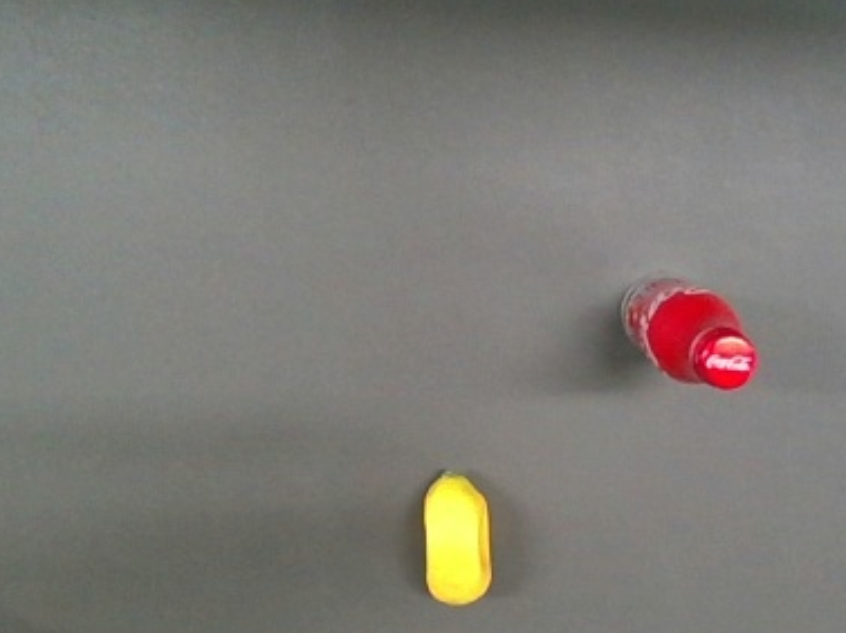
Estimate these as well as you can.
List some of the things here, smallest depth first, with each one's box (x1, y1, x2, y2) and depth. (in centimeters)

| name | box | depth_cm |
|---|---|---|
| red Coca-Cola bottle | [622, 276, 758, 391] | 46.5 |
| yellow object | [424, 474, 491, 606] | 56.9 |

